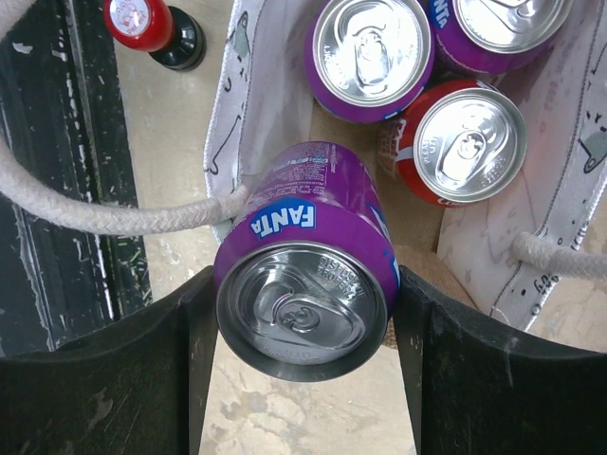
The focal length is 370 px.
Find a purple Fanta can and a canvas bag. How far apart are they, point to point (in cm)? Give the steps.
Purple Fanta can: pixel (303, 257), depth ≈ 11.1 cm
Canvas bag: pixel (560, 189), depth ≈ 16.9 cm
Difference across the image ≈ 12.0 cm
Depth difference = 16.9 - 11.1 = 5.8 cm
Straight-line distance = √(difference across the image² + depth difference²) = √(12.0² + 5.8²) = 13.3 cm
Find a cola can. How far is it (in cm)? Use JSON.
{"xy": [455, 142], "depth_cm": 17.8}
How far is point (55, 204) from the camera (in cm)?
11.8
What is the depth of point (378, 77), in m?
0.17
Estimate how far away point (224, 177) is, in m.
0.16
